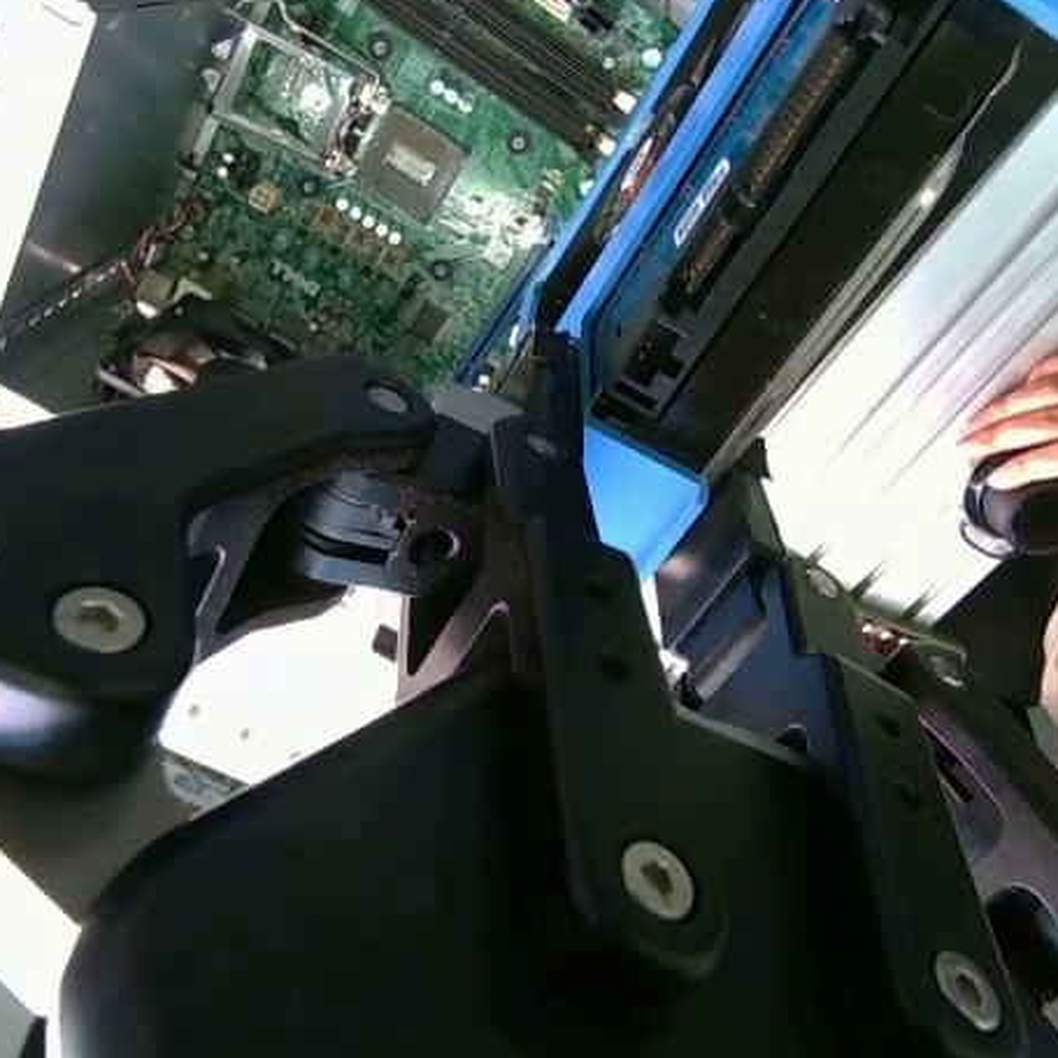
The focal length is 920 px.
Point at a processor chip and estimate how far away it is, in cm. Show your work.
Position in the image: (410, 166)
Opposite edges: (375, 140), (449, 189)
Size in pixels = sqrt((449 - 375)^2 + (189 - 140)^2) = 89 px
Physical size: about 4.1 cm
Depth = focal length * physical size / size in pixels = 920 * 4.1 / 89 = 42.4 cm
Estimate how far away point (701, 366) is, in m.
0.148
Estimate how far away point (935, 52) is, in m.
0.125
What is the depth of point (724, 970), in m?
0.068
